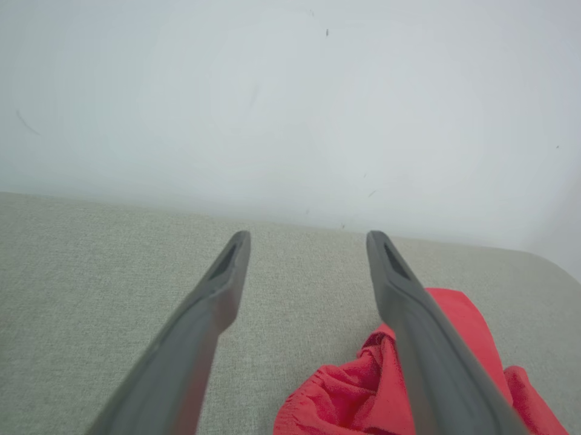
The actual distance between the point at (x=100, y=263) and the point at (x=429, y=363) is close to 0.297 metres.
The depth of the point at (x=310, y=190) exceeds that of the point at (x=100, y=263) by 0.280 metres.
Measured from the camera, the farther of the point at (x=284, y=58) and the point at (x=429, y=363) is the point at (x=284, y=58).
